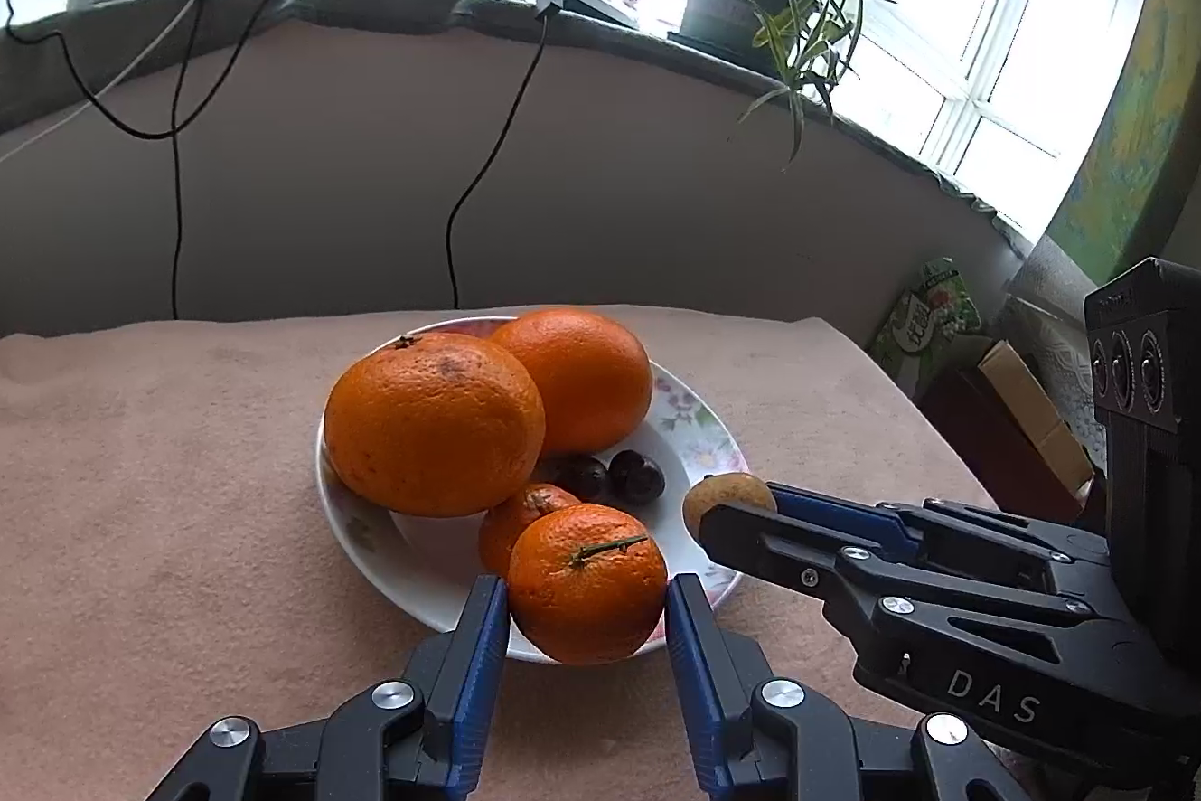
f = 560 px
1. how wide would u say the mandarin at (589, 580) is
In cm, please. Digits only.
3.4
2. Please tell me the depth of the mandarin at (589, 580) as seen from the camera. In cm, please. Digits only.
11.0
